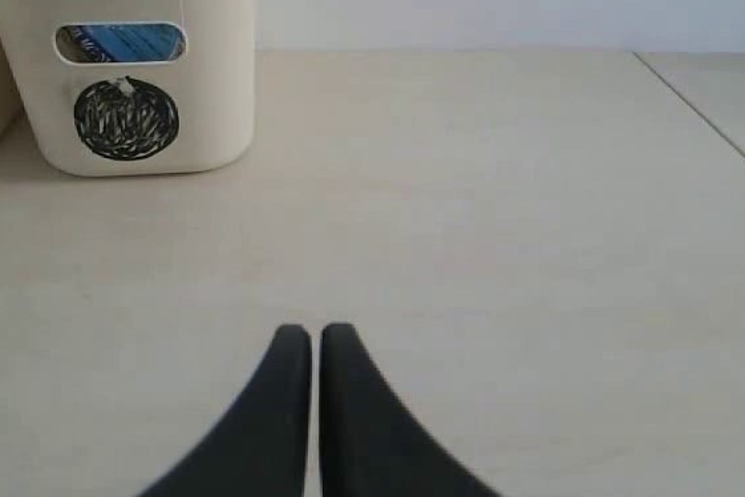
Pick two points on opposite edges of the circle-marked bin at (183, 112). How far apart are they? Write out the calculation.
True span ≈ 15.6 cm
Edge pixels: (3, 39), (254, 39)
Span in the image = 254 - 3 = 251 px
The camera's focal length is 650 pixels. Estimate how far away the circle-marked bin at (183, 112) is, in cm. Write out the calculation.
Depth = focal length * true span / span in the image = 650 * 15.6 / 251 = 40.4 cm
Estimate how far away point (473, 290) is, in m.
0.384
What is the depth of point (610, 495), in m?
0.283
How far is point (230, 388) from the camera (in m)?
0.324
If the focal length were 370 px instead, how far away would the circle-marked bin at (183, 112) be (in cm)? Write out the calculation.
Depth = focal length * true span / span in the image = 370 * 15.6 / 251 = 23.0 cm
